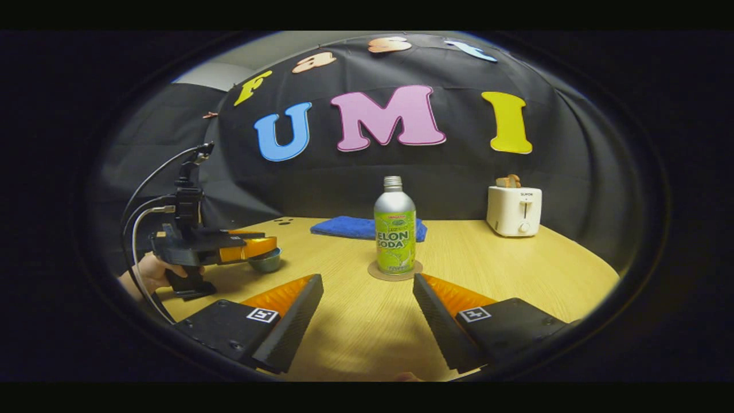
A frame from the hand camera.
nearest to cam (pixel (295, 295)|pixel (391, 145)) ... Pixel (295, 295).
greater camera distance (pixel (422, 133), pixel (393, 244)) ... Pixel (422, 133).
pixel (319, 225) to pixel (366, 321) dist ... 447 mm.
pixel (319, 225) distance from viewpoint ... 582 mm.
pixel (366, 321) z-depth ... 174 mm.
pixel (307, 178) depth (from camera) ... 680 mm.
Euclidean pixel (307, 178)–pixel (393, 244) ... 536 mm.
